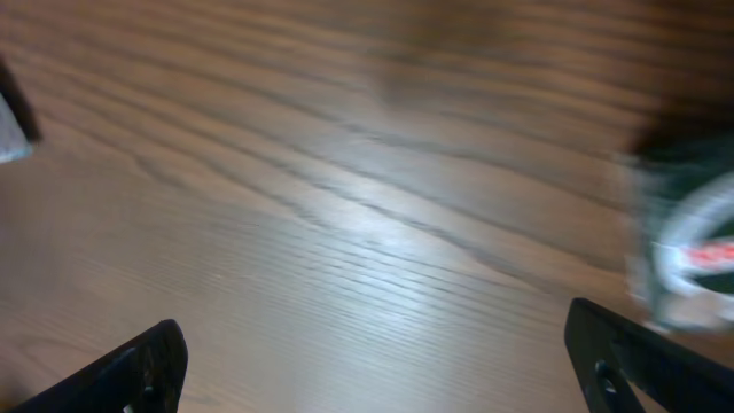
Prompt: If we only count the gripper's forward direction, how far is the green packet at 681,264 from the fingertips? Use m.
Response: about 0.028 metres

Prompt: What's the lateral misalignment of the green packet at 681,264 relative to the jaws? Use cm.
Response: 10.2 centimetres to the right

